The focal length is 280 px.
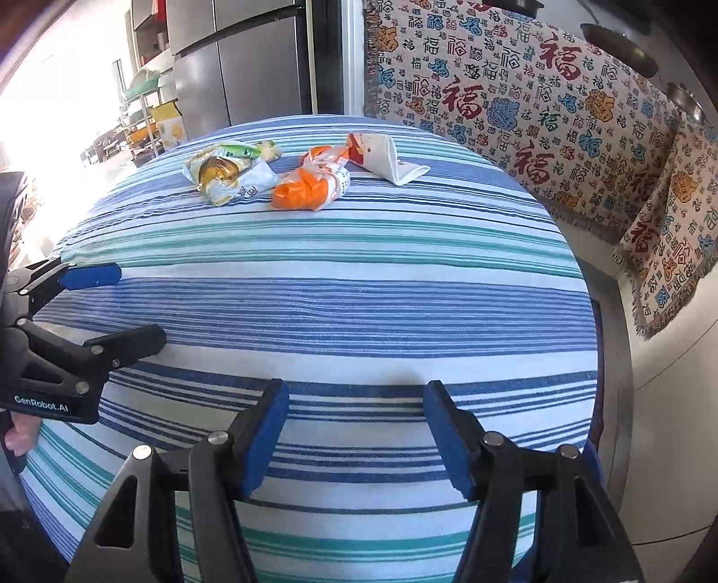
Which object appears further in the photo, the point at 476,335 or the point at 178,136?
the point at 178,136

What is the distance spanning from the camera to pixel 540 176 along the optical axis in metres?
0.599

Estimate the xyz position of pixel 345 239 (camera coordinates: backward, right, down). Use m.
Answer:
(-0.189, -0.006, -0.049)

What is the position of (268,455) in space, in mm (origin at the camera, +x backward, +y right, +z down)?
(-83, -30, 50)

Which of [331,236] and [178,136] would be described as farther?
[178,136]

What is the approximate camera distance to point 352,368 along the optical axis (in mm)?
132

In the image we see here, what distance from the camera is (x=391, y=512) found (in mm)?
91

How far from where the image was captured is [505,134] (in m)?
0.568

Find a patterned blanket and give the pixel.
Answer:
(530, 90)

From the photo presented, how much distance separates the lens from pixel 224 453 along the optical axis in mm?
67

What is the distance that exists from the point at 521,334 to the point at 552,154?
74.4 cm

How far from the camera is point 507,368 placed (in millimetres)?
131

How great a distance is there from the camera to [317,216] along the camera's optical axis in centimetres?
20.6

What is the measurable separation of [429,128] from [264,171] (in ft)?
2.251

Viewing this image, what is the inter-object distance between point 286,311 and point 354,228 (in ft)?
0.278

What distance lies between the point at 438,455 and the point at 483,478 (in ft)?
0.160

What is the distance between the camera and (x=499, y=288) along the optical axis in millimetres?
165

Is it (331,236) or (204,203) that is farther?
(204,203)
